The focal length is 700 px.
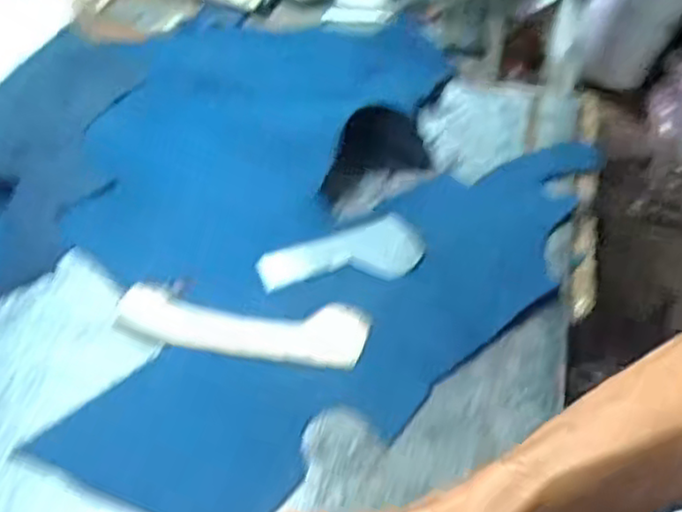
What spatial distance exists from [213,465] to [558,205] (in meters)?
0.395

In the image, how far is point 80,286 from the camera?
2.071 feet

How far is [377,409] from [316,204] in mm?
238

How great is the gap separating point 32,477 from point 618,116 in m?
2.236

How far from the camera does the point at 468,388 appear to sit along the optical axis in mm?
541

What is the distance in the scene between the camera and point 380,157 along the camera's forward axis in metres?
0.707

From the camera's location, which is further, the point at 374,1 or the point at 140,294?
the point at 374,1

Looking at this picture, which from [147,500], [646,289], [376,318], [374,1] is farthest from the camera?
[646,289]

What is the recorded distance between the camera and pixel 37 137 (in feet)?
2.353

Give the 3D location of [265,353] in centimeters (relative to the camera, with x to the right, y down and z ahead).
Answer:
(-6.1, 7.9, 56.9)

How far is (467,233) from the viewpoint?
65.3cm

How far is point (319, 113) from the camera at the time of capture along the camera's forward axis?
77.0 centimetres

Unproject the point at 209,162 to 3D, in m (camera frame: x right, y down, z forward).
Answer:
(-0.138, -0.098, 0.738)

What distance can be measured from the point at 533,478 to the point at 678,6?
2.214m

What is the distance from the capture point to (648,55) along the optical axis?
226.6 centimetres

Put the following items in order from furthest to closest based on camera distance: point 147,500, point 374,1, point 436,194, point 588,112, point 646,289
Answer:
point 646,289 > point 374,1 > point 588,112 > point 436,194 > point 147,500

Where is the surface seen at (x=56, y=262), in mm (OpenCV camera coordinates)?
(-260, 6, 645)

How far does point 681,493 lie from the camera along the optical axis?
344mm

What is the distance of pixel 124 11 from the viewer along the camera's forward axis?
0.985m

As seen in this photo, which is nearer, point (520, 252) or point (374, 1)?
point (520, 252)

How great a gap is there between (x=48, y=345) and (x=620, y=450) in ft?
1.509

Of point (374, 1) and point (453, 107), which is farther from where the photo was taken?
point (374, 1)

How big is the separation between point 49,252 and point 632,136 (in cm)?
208.5
